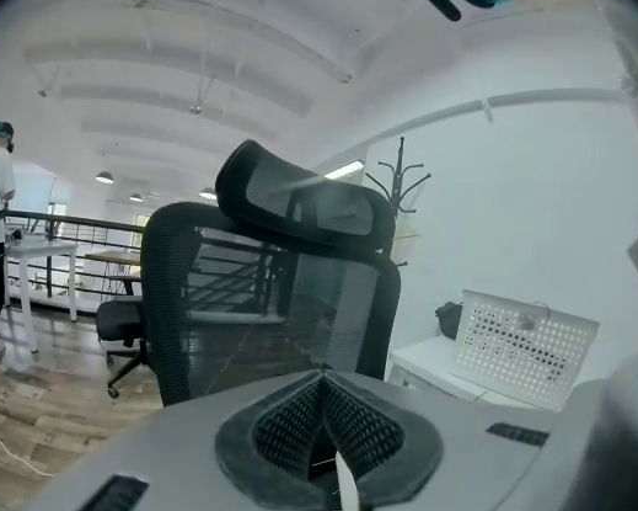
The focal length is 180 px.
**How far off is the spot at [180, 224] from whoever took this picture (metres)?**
0.231 metres.

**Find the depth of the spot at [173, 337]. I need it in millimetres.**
205 millimetres.

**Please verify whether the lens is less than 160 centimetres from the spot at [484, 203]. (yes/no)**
Yes.

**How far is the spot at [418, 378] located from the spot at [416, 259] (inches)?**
32.0 inches.

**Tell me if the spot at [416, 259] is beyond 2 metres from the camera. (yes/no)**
No.

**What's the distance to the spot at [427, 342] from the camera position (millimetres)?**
586 millimetres.

